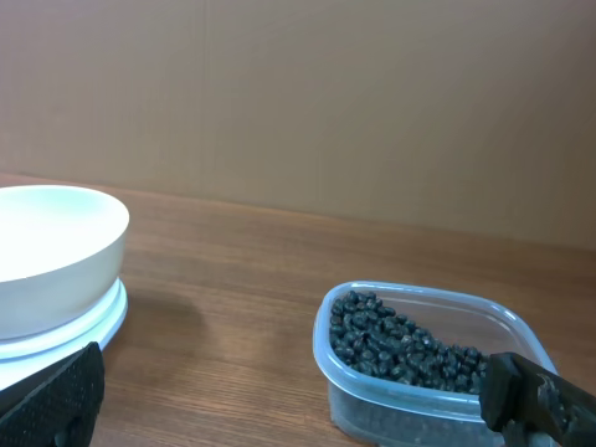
Query: I want to know how far the surface at <350, 316> is from the camera. [centimeters] Roughly is fine. Digits only.
Result: 30
Query: What distance separates the beads from the camera? [centimeters] Roughly is fine. Digits only.
Result: 29
Query: How far away does the surface at <568, 343> sit from the point where this was shot? [centimeters] Roughly is fine. Digits only.
Result: 40
Query: Find a bowl. Give the pixel, then the depth in centimeters.
Result: <13, 253>, 37 cm
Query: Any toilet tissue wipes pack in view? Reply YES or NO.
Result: NO
